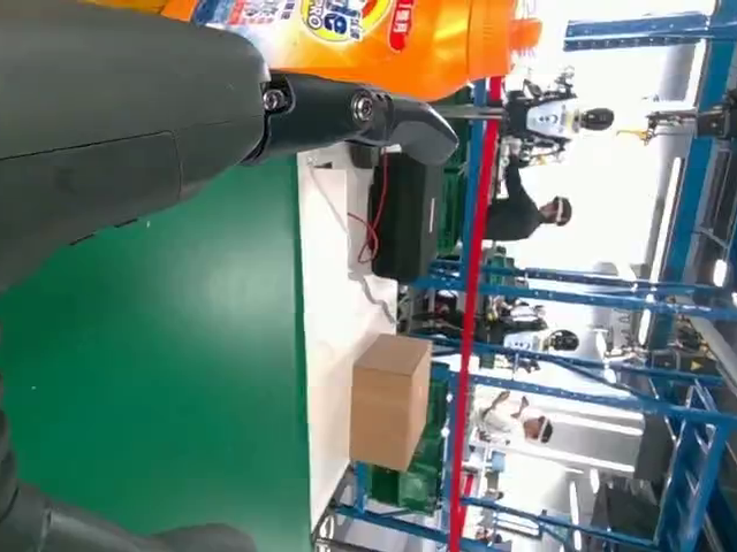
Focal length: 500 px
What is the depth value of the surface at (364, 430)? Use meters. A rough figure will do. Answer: I'd say 1.00 meters.
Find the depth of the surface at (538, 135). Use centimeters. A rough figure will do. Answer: Its depth is about 363 centimeters.
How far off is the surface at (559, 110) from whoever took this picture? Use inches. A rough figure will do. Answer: About 140 inches from the camera.
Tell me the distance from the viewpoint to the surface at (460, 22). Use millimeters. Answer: Around 306 millimeters.
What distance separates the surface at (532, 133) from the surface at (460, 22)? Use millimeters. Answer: Estimated: 3649 millimeters.
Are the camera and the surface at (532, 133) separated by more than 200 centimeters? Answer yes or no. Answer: Yes.
